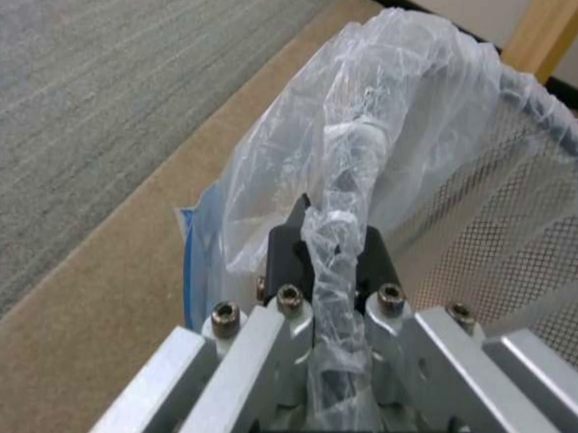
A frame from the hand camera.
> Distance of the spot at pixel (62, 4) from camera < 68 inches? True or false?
True
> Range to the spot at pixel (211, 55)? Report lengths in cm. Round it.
About 80 centimetres
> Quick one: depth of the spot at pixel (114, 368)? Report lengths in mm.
About 382 millimetres
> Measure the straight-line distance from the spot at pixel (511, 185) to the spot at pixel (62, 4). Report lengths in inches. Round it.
About 39 inches
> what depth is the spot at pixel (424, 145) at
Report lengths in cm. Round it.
About 16 centimetres
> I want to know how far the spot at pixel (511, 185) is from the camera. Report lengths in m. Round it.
About 0.19 metres
